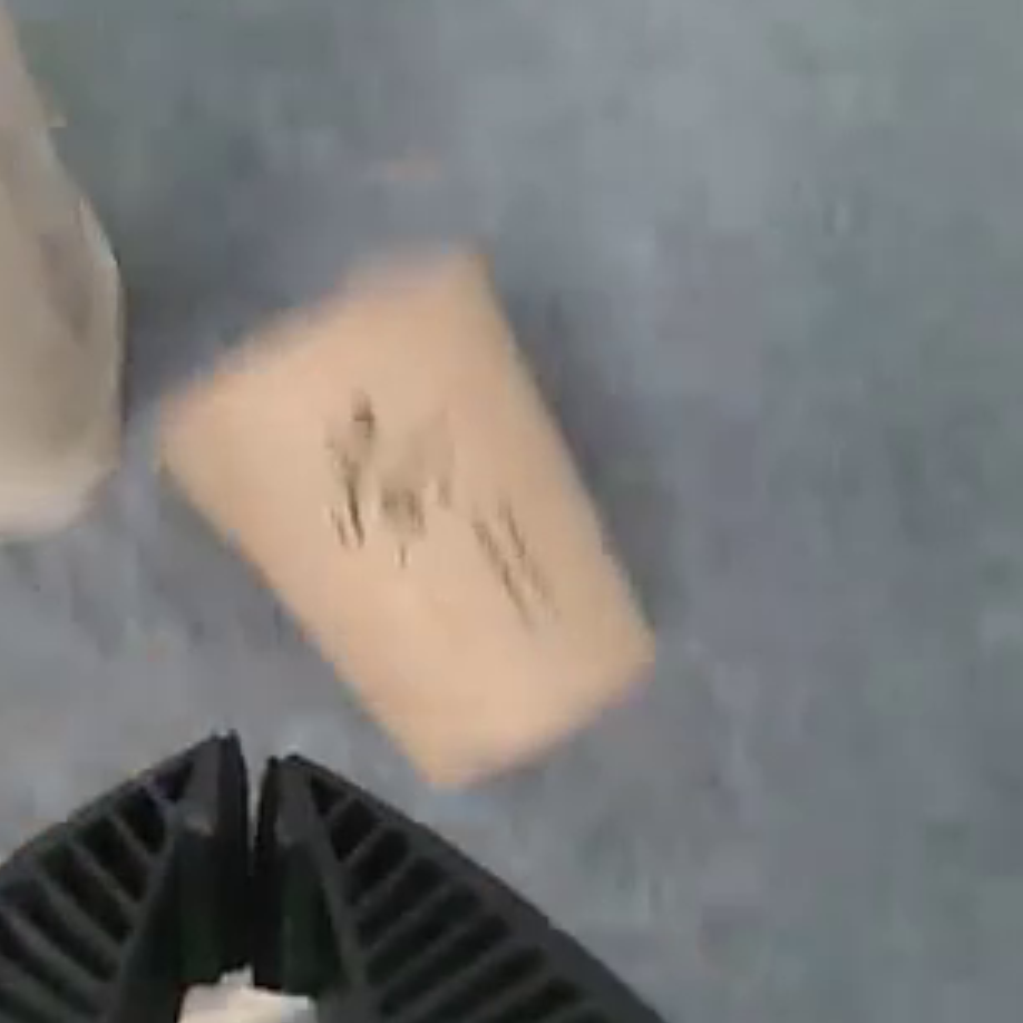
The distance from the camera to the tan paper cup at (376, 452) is 27 centimetres.
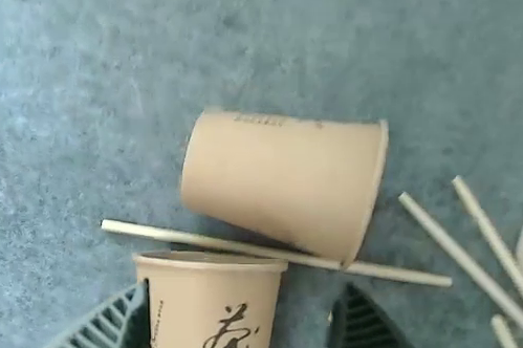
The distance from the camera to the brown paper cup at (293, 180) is 20 centimetres.
